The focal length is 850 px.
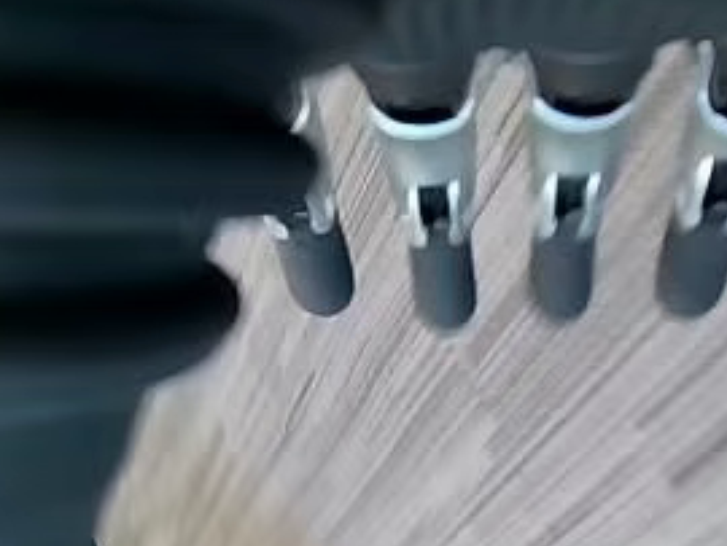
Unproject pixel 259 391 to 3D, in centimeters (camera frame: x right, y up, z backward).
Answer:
(-15.4, -17.6, -126.9)

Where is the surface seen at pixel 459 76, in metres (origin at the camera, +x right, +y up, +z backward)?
(0.018, 0.034, -0.162)

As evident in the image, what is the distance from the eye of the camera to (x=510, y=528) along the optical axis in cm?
86.1

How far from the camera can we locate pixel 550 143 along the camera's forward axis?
0.563 feet

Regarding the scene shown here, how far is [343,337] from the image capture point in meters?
1.069

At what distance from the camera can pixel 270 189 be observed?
8.7cm

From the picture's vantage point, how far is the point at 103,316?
0.375 ft

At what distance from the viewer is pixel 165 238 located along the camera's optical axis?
0.375ft

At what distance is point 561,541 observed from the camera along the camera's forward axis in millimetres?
806

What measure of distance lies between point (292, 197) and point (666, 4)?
1.80 inches

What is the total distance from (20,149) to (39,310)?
0.043 meters

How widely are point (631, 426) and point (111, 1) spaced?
2.349ft

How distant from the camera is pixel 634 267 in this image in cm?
70.4

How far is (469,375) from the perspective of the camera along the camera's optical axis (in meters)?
0.885

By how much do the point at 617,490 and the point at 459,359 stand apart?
0.229 m

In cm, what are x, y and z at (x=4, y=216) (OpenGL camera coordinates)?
(-2.9, 0.4, -7.3)

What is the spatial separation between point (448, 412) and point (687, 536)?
0.310 meters
